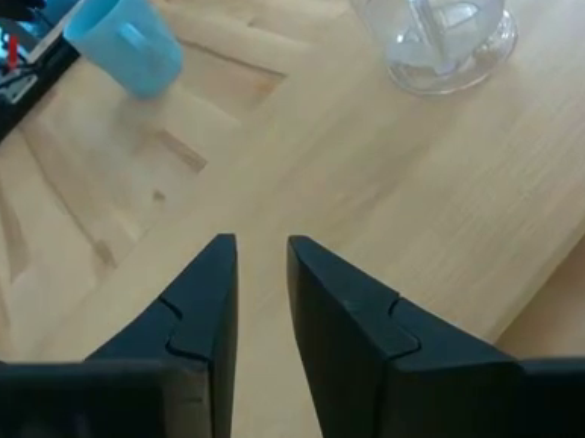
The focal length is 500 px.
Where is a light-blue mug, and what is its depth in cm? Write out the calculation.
Pixel: (118, 34)
Opposite edges: (101, 68), (157, 12)
Span in the image = sqrt((157 - 101)**2 + (68 - 12)**2) = 79 px
Real span ~ 7.7 cm
Depth = focal length * real span / span in the image = 500 * 7.7 / 79 = 48.7 cm
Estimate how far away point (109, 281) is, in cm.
32.6
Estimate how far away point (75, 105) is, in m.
0.624
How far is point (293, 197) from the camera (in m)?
0.276
